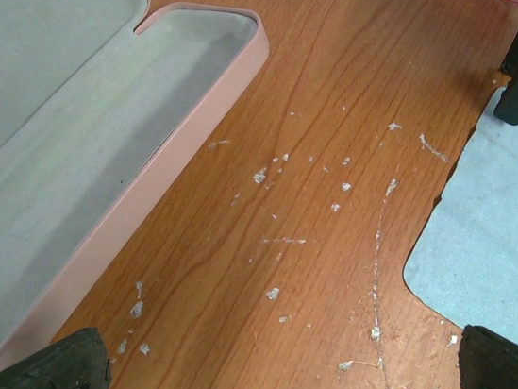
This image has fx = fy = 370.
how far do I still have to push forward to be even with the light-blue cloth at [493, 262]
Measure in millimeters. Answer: 92 mm.
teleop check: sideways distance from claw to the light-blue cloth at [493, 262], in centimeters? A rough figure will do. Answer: Right 11 cm.
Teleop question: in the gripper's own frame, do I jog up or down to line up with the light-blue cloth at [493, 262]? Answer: Down.
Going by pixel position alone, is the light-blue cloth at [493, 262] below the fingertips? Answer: No.
